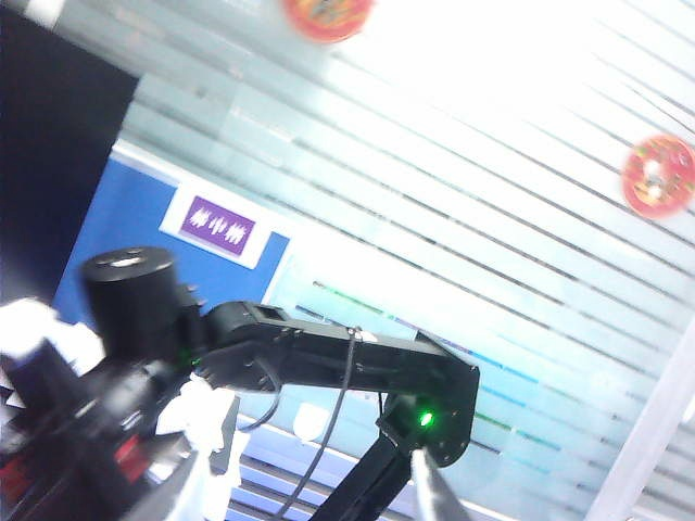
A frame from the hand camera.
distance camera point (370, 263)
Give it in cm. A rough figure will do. 97 cm.
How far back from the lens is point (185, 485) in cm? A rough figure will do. 8 cm.
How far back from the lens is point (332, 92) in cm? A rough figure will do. 92 cm.
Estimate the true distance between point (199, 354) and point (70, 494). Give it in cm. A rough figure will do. 14 cm.
